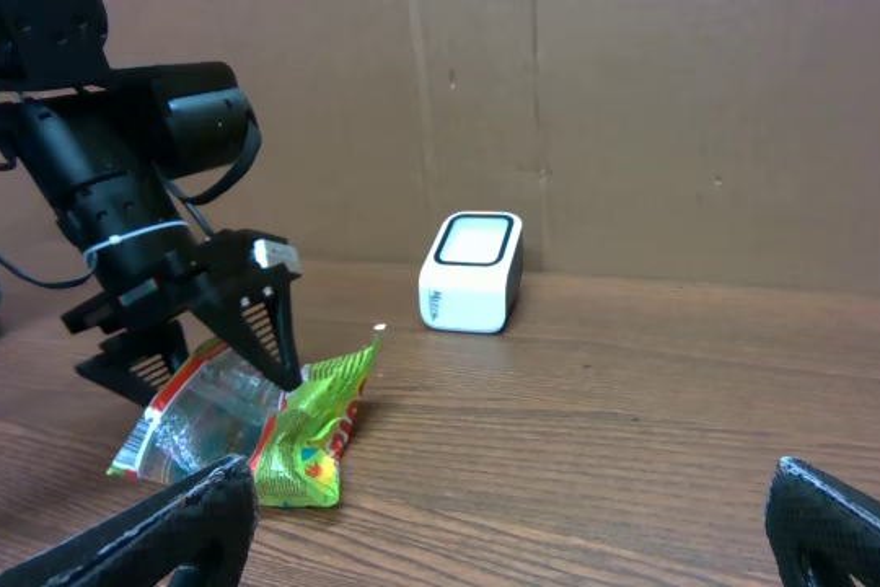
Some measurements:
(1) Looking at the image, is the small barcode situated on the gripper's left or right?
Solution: Left.
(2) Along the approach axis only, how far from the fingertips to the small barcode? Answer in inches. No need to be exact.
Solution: 7 inches.
